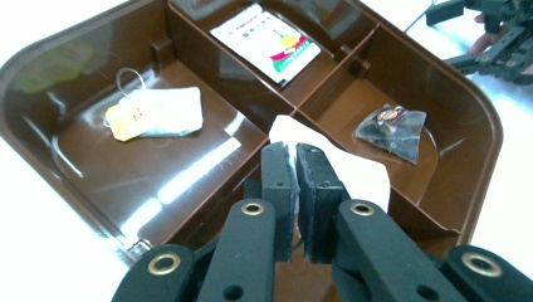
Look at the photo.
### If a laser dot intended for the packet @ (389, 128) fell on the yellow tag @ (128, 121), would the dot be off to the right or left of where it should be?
left

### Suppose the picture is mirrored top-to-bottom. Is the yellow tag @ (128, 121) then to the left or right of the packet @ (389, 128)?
left

